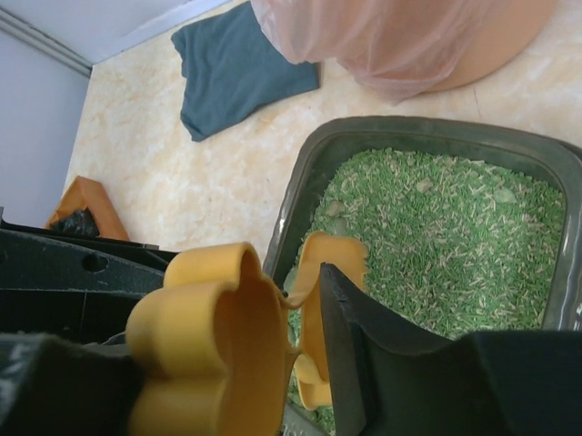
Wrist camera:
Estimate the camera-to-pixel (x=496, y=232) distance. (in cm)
30.8
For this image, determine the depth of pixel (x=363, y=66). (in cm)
33.9
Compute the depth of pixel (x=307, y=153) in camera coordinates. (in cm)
31.8
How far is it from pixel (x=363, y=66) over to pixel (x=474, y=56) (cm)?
9.7
